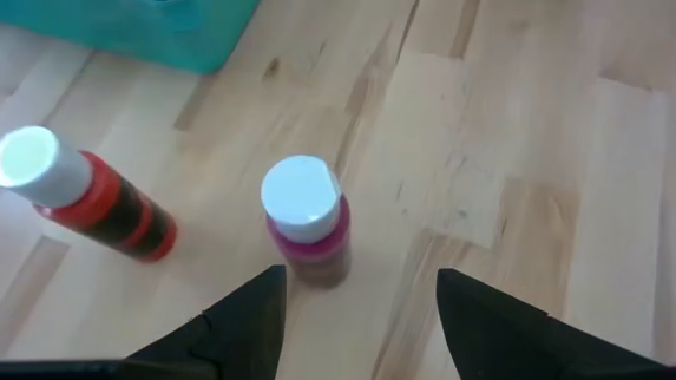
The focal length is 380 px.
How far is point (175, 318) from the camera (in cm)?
21.5
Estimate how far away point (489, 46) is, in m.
0.27
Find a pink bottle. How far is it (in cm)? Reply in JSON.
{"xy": [304, 202], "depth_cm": 12.9}
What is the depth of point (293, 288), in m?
0.22
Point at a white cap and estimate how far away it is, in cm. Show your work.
Position in the image: (39, 169)
Opposite edges: (25, 198), (55, 136)
Span in pixels = sqrt((55 - 25)^2 + (198 - 136)^2) = 69 px
Actual span ≈ 2.6 cm
Depth = focal length * actual span / span in pixels = 380 * 2.6 / 69 = 14.3 cm
